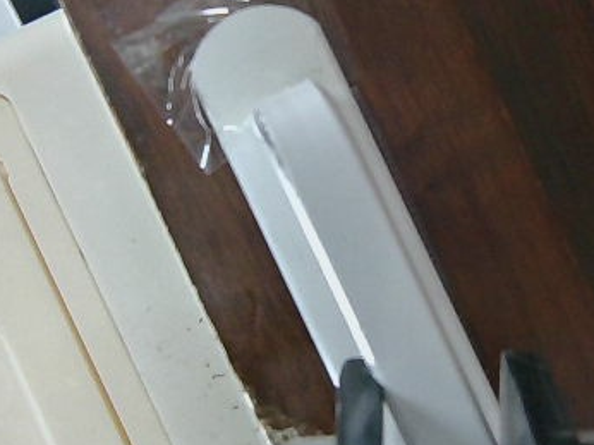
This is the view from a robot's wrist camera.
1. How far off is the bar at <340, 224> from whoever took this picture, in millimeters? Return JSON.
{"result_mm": 143}
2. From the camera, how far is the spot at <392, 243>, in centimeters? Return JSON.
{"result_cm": 14.2}
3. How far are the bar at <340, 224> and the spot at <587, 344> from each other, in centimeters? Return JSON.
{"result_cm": 8.9}
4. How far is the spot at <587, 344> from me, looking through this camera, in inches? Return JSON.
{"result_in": 7.7}
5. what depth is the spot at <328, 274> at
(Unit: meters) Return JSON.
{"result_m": 0.144}
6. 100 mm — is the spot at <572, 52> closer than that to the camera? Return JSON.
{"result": false}
